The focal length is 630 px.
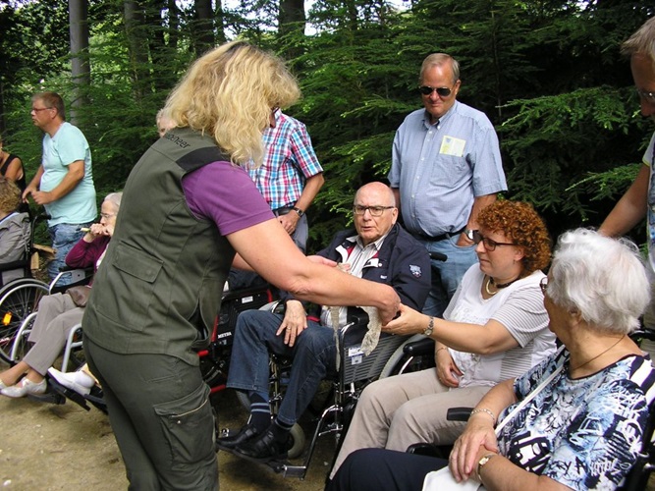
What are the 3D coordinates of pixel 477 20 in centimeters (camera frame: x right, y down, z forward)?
(98, -147, 411)

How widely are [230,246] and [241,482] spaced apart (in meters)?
1.75

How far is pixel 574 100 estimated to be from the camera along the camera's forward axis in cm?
345

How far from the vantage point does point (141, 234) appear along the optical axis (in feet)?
5.83

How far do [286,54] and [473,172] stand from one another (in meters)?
3.25

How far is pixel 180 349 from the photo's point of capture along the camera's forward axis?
1.83 m

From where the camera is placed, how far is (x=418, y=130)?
3.69m

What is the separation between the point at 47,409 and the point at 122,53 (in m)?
4.09

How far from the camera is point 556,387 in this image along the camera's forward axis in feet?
6.33

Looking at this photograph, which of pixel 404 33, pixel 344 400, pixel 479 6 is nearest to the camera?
pixel 344 400

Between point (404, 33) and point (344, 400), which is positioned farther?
point (404, 33)

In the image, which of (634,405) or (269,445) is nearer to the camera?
(634,405)

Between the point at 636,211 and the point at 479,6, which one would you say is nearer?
the point at 636,211

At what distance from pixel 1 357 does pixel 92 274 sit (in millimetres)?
1066

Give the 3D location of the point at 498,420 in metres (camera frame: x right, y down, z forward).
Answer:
(0.56, 0.58, 2.08)

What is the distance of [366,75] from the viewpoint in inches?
182

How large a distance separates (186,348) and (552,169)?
2665 mm

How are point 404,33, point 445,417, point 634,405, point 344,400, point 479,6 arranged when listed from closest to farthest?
point 634,405, point 445,417, point 344,400, point 479,6, point 404,33

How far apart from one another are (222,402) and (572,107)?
2.76 metres

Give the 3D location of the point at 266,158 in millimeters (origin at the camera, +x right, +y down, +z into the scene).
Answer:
(-383, -547, 3957)

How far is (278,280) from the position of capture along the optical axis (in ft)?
5.84

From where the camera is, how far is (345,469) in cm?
215

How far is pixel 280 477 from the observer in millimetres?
3186
